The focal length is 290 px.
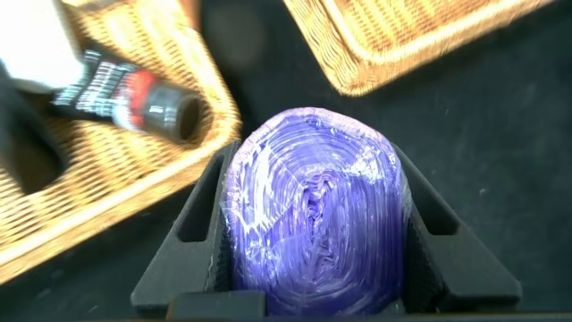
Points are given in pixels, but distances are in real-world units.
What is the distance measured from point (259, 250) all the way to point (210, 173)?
0.04 metres

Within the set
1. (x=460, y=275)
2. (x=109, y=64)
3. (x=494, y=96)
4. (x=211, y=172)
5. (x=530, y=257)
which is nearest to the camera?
(x=460, y=275)

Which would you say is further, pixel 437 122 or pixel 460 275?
pixel 437 122

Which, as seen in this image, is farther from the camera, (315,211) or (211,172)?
(211,172)

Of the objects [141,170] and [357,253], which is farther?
[141,170]

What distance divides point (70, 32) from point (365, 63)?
0.832 feet

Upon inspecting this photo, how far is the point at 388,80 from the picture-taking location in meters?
0.30

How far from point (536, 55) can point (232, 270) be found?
41.6 cm

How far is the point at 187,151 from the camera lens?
10.25 inches

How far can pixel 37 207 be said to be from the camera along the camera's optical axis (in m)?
0.24

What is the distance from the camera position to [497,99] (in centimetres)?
30.7

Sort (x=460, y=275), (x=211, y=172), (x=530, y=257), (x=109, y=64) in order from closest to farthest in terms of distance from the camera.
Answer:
(x=460, y=275), (x=211, y=172), (x=109, y=64), (x=530, y=257)

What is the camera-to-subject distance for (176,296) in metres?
0.06

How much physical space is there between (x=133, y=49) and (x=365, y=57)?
213mm

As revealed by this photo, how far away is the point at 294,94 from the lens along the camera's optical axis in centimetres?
28.7

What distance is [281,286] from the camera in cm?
7.1

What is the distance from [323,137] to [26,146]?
0.23m

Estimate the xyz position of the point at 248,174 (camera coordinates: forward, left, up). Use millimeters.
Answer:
(78, 9, -4)

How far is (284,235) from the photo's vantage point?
72mm

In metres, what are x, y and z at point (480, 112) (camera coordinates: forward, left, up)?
(0.303, -0.212, 0.050)

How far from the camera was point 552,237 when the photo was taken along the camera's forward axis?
285 mm

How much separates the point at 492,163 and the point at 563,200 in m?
0.08

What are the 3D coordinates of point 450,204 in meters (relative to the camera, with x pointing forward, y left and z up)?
(0.281, -0.166, -0.044)
